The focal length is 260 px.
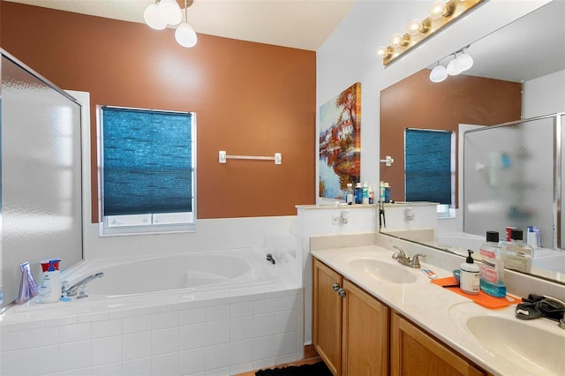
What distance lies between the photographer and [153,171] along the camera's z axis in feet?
8.51

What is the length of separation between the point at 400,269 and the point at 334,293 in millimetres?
405

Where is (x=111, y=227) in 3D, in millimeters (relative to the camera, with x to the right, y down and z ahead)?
(-1685, 387, 2547)

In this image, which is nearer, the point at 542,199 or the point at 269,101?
the point at 542,199

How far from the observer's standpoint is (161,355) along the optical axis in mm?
1574

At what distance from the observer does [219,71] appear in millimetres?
2764

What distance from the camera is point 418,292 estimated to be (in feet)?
3.65

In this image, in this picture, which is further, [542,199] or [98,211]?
[98,211]

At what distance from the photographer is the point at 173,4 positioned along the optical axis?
1742 millimetres

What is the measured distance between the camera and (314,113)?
3059 millimetres

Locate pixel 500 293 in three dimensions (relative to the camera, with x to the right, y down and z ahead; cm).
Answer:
(86, 42, 102)

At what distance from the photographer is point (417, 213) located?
1672 mm

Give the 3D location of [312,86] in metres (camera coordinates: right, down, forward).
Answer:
(0.36, -1.19, 3.03)

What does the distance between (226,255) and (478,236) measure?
210cm

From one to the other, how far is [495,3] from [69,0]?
3104mm

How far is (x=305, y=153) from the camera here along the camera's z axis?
3.05 m

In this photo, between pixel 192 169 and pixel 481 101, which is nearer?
pixel 481 101

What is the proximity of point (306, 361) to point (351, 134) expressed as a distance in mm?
1808

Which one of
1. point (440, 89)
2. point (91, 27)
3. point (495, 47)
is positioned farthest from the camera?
point (91, 27)

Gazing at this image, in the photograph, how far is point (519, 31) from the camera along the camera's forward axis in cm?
111

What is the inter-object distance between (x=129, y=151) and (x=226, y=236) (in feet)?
4.20

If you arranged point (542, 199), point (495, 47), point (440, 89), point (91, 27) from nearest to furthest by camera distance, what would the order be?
point (542, 199) < point (495, 47) < point (440, 89) < point (91, 27)

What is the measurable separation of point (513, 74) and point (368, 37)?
118 centimetres
